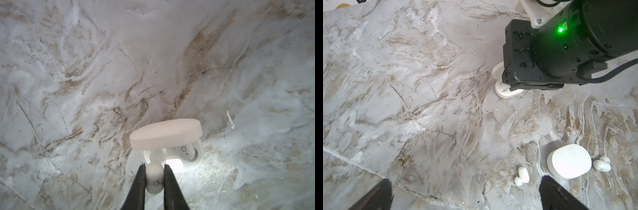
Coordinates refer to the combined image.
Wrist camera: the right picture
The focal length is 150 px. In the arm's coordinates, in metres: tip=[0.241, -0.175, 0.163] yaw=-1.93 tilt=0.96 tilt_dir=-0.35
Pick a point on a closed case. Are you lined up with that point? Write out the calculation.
Closed case: pixel (568, 161)
Where the gripper would land, going straight down: (465, 189)
Error right in the image ≈ 0.154 m
Error up in the image ≈ 0.032 m
Image right, in the arm's axes = (cos(yaw), sin(yaw)) = (cos(-1.93), sin(-1.93)) = (-0.352, -0.936)
Image up, in the arm's axes = (-sin(yaw), cos(yaw)) = (0.936, -0.352)
Move = error right × image right + error up × image up = 0.154 × (-0.352, -0.936) + 0.032 × (0.936, -0.352) = (-0.024, -0.155) m
Target = tip + move = (0.241, -0.175) + (-0.024, -0.155) = (0.217, -0.330) m
Length of the move = √((-0.024)² + (-0.155)²) = 0.157 m
Lined up (within 0.02 m)? 0.157 ≥ 0.02, so no
